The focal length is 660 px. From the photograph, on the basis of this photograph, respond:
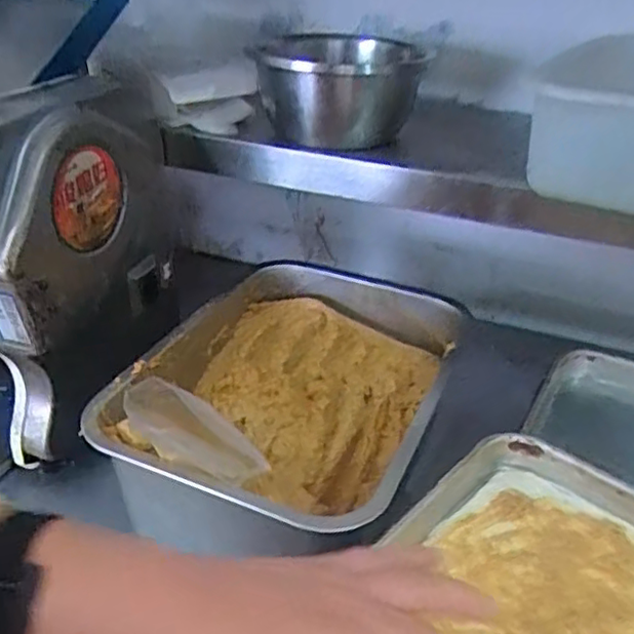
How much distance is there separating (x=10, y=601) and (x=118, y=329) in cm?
49.3

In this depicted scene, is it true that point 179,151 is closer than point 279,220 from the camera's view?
Yes

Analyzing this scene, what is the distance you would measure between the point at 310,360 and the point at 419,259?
0.376m

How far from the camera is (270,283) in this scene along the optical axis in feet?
2.529

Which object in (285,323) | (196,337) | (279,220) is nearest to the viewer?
(196,337)

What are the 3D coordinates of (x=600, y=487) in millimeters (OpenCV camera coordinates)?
(215, 130, 503)

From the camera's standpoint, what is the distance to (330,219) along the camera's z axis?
1.022 m

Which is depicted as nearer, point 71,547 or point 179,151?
point 71,547

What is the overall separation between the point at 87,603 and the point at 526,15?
1338mm

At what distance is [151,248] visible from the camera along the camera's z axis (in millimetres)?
740

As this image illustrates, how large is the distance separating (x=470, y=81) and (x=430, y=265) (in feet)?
0.928

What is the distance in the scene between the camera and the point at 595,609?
0.428m

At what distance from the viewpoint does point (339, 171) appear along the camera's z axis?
670 mm

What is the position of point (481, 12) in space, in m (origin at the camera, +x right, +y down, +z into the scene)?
(0.305, -0.563, 1.224)

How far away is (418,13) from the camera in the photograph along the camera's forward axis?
4.133 ft

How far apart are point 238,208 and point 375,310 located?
38.4 centimetres

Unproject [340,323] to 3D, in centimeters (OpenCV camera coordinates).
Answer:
(2.6, 0.8, 75.2)

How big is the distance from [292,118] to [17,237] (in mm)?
316

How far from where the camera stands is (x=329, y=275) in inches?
30.43

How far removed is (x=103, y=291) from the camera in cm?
66.2

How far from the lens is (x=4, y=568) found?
10.27 inches

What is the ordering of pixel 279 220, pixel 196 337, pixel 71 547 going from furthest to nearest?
pixel 279 220, pixel 196 337, pixel 71 547

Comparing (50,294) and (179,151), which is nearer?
(50,294)
